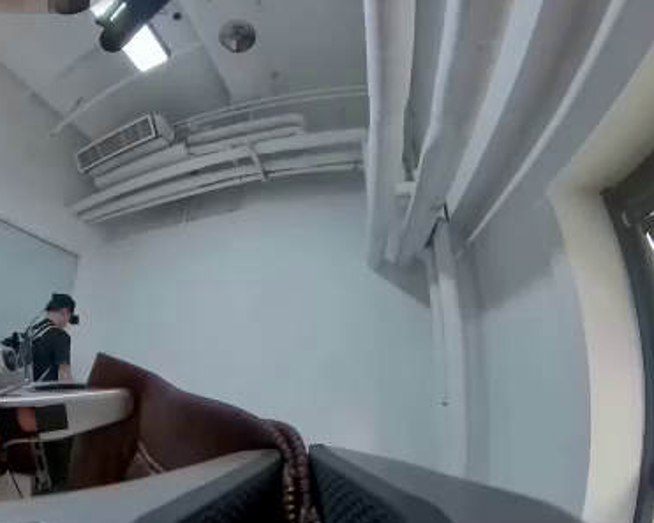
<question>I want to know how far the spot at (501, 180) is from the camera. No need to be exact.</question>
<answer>Depth: 108 centimeters.</answer>
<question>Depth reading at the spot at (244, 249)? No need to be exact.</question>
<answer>211 centimeters from the camera.</answer>
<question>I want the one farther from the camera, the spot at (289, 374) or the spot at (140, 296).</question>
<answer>The spot at (140, 296).</answer>
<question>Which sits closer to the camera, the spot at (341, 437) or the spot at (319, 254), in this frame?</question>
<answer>The spot at (341, 437).</answer>
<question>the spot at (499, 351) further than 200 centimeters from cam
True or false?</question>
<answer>False</answer>
